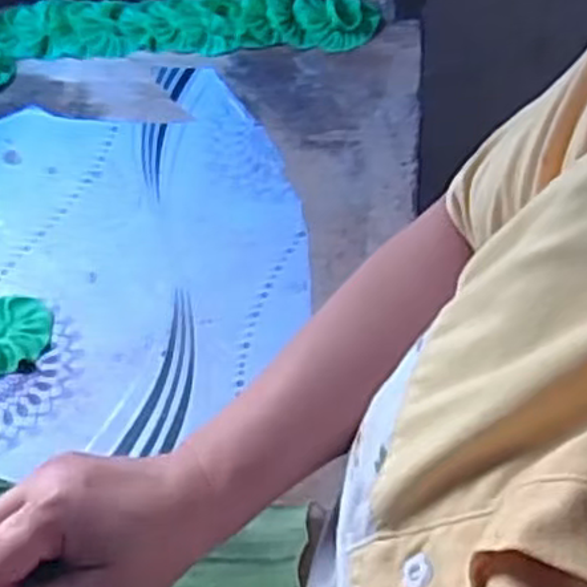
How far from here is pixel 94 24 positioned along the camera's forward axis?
2.852 ft

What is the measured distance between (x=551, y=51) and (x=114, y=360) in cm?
62.4

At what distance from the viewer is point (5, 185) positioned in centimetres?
78.9

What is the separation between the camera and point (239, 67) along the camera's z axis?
2.769 feet

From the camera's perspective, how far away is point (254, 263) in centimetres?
71.2

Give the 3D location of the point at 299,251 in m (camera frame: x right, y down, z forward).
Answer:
(0.005, -0.035, 0.714)

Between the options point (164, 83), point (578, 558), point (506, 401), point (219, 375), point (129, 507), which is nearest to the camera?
point (578, 558)

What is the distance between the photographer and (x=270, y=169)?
2.505 ft

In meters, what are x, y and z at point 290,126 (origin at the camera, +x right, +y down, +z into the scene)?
(-0.003, -0.151, 0.790)

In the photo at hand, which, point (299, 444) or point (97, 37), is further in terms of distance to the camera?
point (97, 37)

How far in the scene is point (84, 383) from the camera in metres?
0.667

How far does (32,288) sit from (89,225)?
0.243ft

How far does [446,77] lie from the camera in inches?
40.77

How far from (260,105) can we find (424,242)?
42.2cm

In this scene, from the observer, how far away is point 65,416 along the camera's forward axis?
653 mm

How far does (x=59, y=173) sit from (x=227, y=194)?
16.2cm

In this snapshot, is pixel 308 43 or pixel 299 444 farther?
pixel 308 43

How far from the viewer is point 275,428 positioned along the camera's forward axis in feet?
1.356

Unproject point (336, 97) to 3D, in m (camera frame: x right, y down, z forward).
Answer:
(0.040, -0.181, 0.803)

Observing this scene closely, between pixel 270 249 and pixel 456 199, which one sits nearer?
pixel 456 199

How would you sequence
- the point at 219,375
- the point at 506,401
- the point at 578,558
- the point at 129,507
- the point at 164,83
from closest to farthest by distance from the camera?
the point at 578,558, the point at 506,401, the point at 129,507, the point at 219,375, the point at 164,83

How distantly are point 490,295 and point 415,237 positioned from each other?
12.5cm

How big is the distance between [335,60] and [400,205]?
0.196 metres
